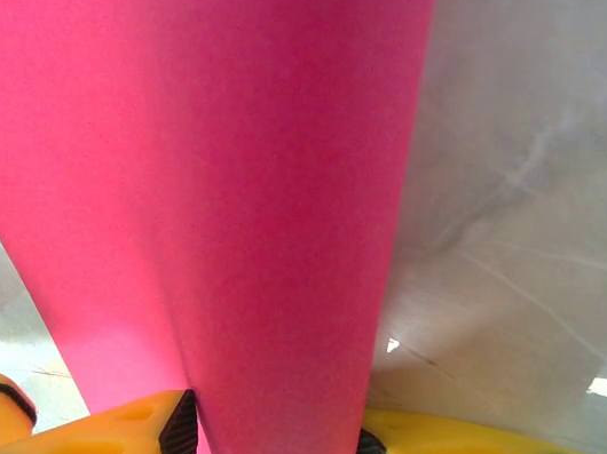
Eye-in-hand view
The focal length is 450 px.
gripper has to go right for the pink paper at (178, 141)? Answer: no
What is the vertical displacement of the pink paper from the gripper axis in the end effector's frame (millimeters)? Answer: up 60mm
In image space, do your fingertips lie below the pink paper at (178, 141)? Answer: yes
